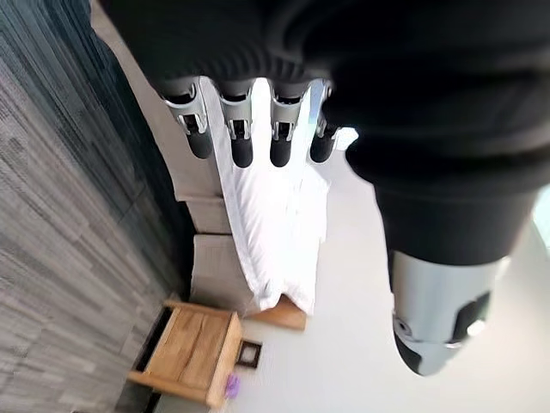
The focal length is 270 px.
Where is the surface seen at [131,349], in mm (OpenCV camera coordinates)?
(-610, 520, 1098)

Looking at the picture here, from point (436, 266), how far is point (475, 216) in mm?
19

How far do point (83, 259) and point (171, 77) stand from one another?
953 millimetres

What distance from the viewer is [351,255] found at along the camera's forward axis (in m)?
1.606

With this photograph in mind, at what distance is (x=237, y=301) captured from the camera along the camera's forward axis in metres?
1.265

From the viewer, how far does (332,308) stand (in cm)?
142.3

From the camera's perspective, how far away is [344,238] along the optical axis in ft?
5.497

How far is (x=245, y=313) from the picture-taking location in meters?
1.344

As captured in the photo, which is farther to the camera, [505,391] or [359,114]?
[505,391]

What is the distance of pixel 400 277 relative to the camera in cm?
8.9

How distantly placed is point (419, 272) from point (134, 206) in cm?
106.8

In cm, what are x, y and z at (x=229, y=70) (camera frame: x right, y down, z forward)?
(-1.4, -4.1, 7.3)

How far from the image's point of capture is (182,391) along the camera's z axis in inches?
41.39

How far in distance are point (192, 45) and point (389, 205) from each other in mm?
66

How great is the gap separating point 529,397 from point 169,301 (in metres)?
1.643

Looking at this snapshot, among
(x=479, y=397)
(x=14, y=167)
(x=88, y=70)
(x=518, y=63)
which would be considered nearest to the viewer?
(x=518, y=63)

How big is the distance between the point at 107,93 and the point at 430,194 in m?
0.995

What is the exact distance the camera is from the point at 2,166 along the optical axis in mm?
589

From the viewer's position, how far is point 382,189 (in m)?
0.074

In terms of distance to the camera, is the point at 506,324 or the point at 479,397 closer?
the point at 479,397

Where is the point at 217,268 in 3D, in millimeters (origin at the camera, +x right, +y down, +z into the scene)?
(-257, 191, 1092)

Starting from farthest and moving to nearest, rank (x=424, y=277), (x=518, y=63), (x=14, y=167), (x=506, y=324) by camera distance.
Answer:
(x=506, y=324), (x=14, y=167), (x=424, y=277), (x=518, y=63)

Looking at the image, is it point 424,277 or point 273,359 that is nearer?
point 424,277
